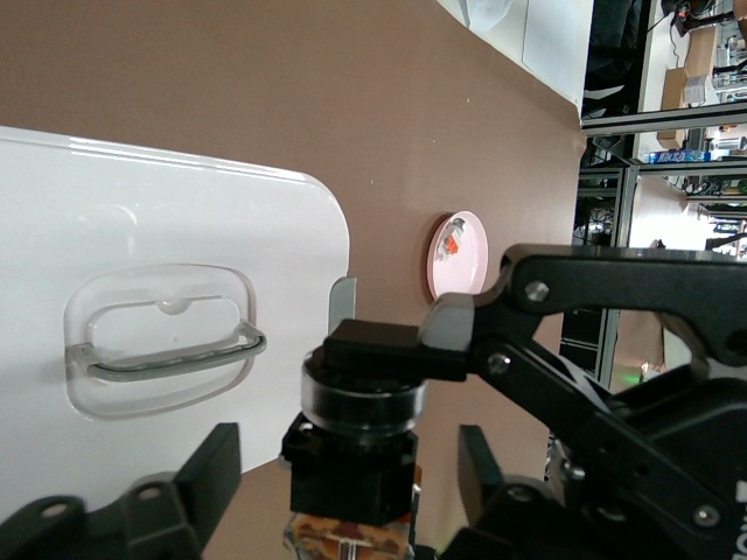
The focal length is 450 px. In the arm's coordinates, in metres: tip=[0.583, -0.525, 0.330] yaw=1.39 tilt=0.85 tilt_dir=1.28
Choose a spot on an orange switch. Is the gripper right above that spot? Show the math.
Orange switch: pixel (353, 536)
Where the gripper would land: (348, 455)
Offset right in the picture ≈ -0.011 m
Offset up in the picture ≈ -0.020 m
Picture right, in the arm's axes = (cos(yaw), sin(yaw)) = (cos(1.39), sin(1.39)) = (0.180, 0.984)
Picture up, in the arm's axes = (-sin(yaw), cos(yaw)) = (-0.984, 0.180)
Move = offset right × picture right + offset up × picture up = -0.011 × (0.180, 0.984) + (-0.020) × (-0.984, 0.180) = (0.018, -0.014) m
New position = tip + move = (0.583, -0.525) + (0.018, -0.014) = (0.601, -0.539) m
Length of the move = √(0.018² + (-0.014)²) = 0.023 m
Lined up (within 0.02 m)? 0.023 ≥ 0.02, so no
